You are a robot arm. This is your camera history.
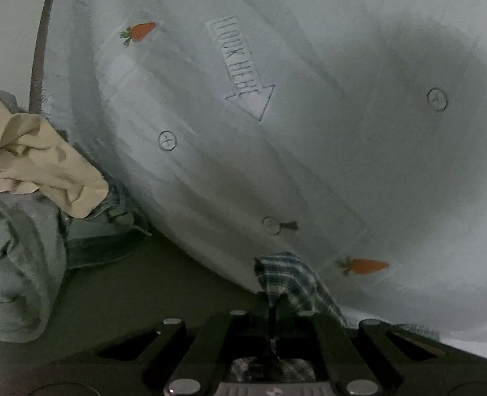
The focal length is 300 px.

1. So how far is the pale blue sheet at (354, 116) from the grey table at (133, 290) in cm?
They're about 34.9 cm apart.
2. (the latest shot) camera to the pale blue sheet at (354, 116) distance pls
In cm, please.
29.0 cm or so.
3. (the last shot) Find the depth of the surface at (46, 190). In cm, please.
31.7 cm or so.
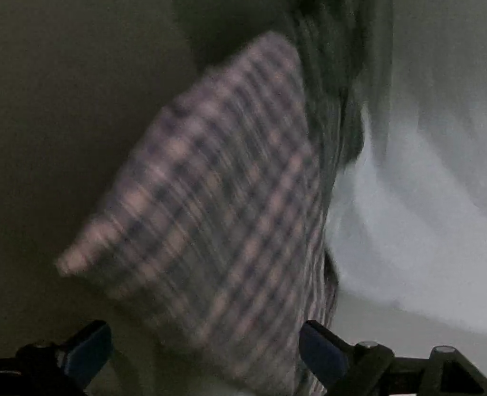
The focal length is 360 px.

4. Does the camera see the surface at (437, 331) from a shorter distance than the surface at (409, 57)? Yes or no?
no
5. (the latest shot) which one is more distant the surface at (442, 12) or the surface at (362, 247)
It's the surface at (362, 247).
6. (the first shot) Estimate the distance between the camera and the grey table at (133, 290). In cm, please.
Looks like 38.0 cm.
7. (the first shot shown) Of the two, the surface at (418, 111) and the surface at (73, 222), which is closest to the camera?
It looks like the surface at (418, 111) is nearer.
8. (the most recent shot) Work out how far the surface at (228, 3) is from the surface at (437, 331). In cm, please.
About 92.3 cm, straight-line.
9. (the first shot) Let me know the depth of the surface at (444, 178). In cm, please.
Its depth is about 27.5 cm.
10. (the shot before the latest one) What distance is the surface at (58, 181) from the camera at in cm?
Close to 34.0 cm.
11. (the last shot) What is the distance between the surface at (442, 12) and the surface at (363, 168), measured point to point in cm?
I'd say 30.5 cm.
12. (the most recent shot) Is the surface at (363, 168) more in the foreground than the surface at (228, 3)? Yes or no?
no
